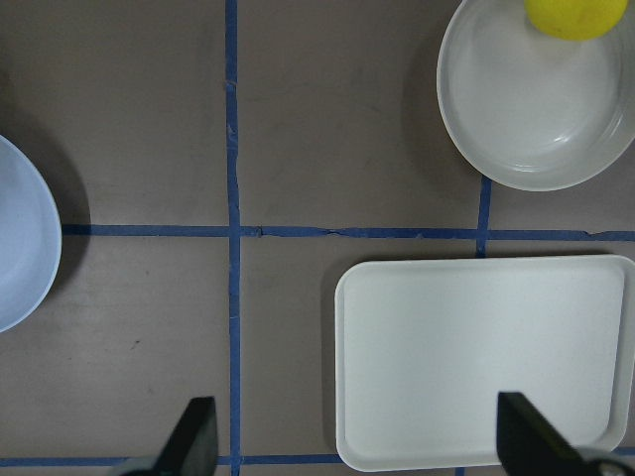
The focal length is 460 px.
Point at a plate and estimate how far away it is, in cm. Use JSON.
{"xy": [537, 106], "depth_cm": 42.5}
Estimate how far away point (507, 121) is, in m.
0.426
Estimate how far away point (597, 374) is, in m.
0.478
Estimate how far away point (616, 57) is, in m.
0.417
